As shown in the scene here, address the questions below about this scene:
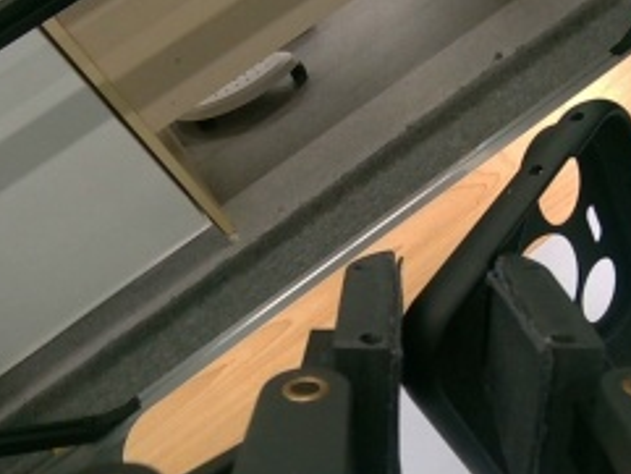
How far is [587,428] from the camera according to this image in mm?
67

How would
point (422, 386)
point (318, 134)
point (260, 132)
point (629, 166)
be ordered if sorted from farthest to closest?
point (260, 132) > point (318, 134) > point (629, 166) > point (422, 386)

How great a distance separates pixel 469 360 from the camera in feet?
0.306

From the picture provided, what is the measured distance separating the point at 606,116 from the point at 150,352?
4.341ft

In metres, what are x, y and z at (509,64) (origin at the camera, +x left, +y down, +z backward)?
(-0.503, -0.448, -1.443)

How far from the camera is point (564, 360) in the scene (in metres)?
0.069

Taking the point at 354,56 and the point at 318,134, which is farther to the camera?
the point at 354,56

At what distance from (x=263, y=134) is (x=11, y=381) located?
35.80 inches

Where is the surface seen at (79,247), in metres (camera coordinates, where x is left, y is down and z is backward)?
(0.512, 0.025, -1.316)

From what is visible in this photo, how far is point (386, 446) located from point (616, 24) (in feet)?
5.234

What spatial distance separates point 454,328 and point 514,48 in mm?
1561

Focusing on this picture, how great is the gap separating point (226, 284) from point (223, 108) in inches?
23.91

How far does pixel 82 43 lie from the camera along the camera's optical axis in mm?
1130

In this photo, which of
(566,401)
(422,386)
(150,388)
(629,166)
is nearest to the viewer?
(566,401)

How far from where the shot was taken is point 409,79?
1.587 meters

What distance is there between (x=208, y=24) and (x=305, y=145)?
1.549 ft

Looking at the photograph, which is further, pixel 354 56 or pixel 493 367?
pixel 354 56

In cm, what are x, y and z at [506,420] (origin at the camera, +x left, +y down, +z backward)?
(-2.9, 2.8, -8.2)

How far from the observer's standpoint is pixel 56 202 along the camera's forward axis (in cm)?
123.8

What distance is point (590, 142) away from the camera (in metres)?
0.139

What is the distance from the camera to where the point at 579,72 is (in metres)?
1.321

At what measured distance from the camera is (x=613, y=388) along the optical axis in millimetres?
64
